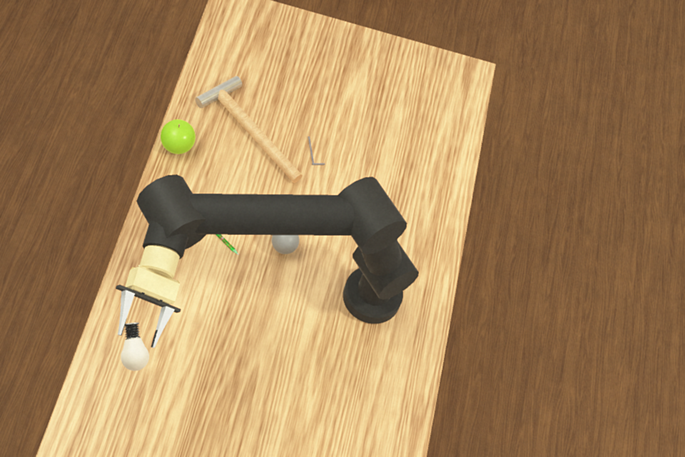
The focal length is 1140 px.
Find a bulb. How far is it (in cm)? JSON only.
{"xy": [134, 349], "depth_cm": 183.5}
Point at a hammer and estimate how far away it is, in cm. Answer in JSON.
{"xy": [247, 123], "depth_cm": 246.7}
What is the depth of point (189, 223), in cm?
189.1
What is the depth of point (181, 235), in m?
1.907
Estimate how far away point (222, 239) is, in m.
2.325
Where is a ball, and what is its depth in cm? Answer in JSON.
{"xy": [285, 243], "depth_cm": 229.8}
